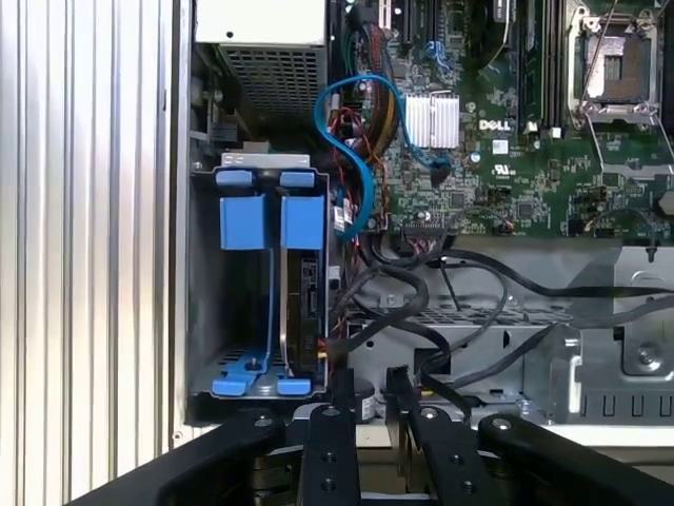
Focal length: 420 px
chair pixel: chair not found
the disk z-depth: 0.21 metres
